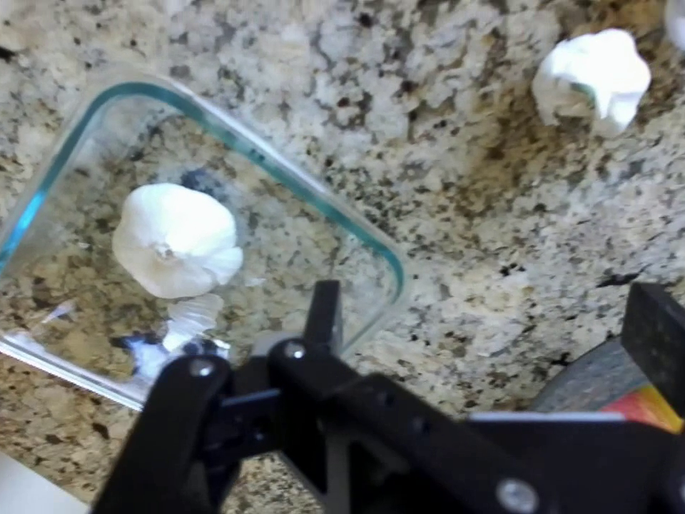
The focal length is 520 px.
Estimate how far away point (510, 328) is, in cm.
35.9
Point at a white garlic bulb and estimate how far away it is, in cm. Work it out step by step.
Pixel: (176, 250)
Edges: (161, 297), (196, 191)
Apparent size = sqrt((196 - 161)^2 + (297 - 191)^2) = 112 px
Real size ≈ 5.7 cm
Depth = focal length * real size / apparent size = 520 * 5.7 / 112 = 26.5 cm
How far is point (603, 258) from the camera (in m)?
0.335
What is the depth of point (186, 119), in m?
0.266
